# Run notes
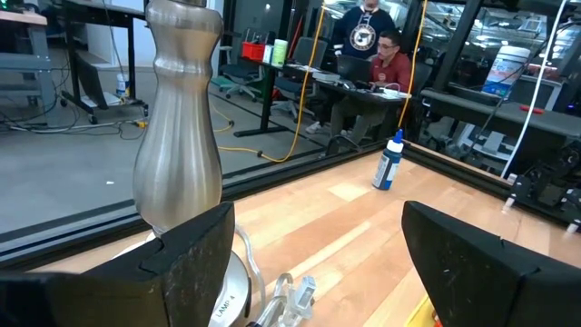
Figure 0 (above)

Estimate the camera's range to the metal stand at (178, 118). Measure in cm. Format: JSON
{"estimate_cm": 16.1}

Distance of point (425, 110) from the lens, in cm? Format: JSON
{"estimate_cm": 116.2}

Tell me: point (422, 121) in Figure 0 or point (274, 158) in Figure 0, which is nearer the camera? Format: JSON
{"estimate": "point (422, 121) in Figure 0"}

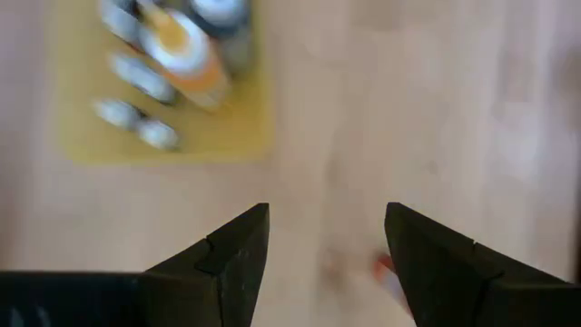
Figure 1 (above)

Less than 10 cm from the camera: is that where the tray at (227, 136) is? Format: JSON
{"estimate": false}

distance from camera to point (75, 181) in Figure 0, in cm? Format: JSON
{"estimate_cm": 177.2}

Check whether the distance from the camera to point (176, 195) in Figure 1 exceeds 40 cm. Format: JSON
{"estimate": false}

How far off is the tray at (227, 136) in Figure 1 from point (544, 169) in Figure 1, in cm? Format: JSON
{"estimate_cm": 28.8}

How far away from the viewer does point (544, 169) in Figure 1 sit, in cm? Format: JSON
{"estimate_cm": 26.8}

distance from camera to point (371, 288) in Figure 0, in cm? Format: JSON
{"estimate_cm": 32.8}

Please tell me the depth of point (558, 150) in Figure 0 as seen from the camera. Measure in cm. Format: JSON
{"estimate_cm": 59.0}

